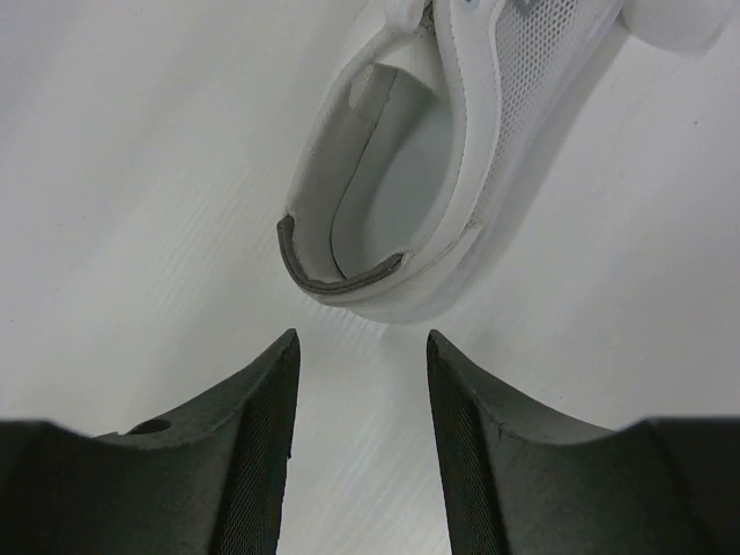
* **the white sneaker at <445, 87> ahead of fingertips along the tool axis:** 5.9 centimeters
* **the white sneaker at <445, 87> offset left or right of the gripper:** 2.7 centimeters to the right
